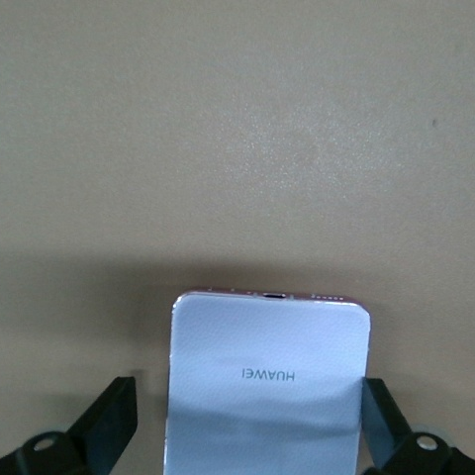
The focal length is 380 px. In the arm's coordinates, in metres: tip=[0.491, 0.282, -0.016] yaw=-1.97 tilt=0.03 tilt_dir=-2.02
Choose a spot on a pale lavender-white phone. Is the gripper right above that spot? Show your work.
Pale lavender-white phone: at (271, 346)
Where the gripper would land: (249, 386)
Error right in the image ≈ 0.009 m
Error up in the image ≈ 0.025 m
Image right, in the arm's axes = (cos(yaw), sin(yaw)) = (cos(-1.97), sin(-1.97)) = (-0.389, -0.921)
Image up, in the arm's axes = (-sin(yaw), cos(yaw)) = (0.921, -0.389)
Move = error right × image right + error up × image up = 0.009 × (-0.389, -0.921) + 0.025 × (0.921, -0.389) = (0.020, -0.018) m
Target = tip + move = (0.491, 0.282) + (0.020, -0.018) = (0.511, 0.264) m
Distance to move = √(0.020² + (-0.018)²) = 0.027 m
Lined up (within 0.02 m)? 0.027 ≥ 0.02, so no
